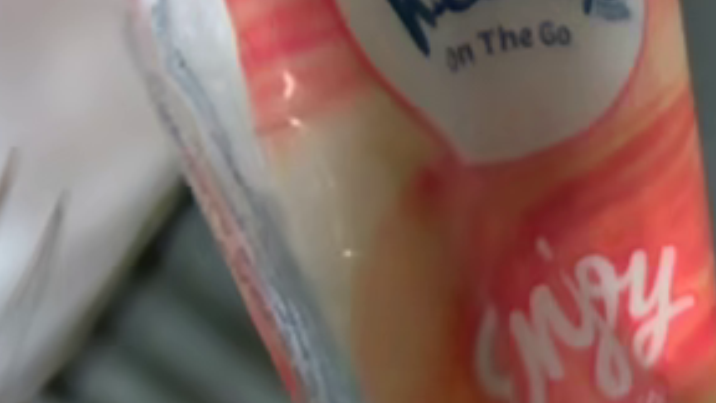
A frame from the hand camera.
**Question:** Tell which is farther away: point 93,182 or point 503,172.
**Answer:** It's point 93,182.

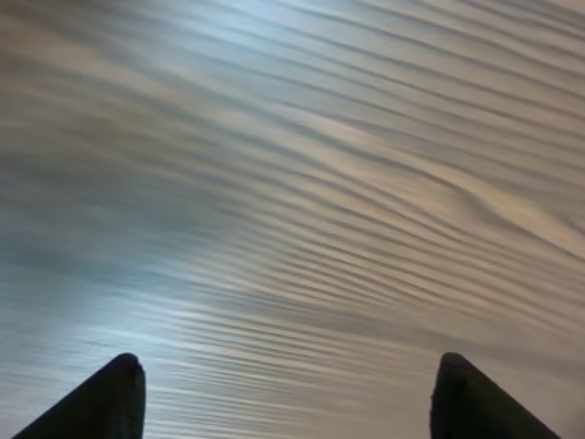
**Question:** Tell which is farther away: point 188,40 or point 430,223.
**Answer:** It's point 430,223.

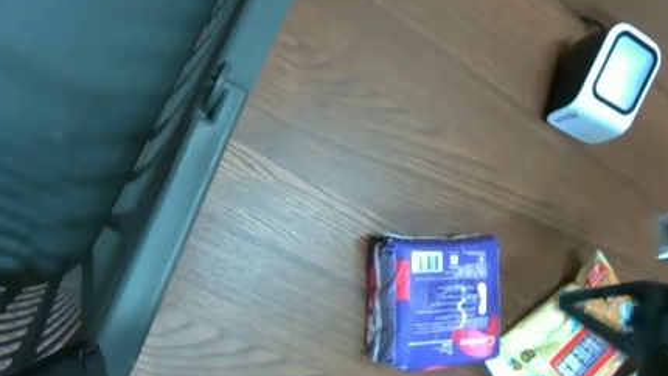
**Question:** Tell which is farther away: point 525,13 or point 376,313.
**Answer:** It's point 525,13.

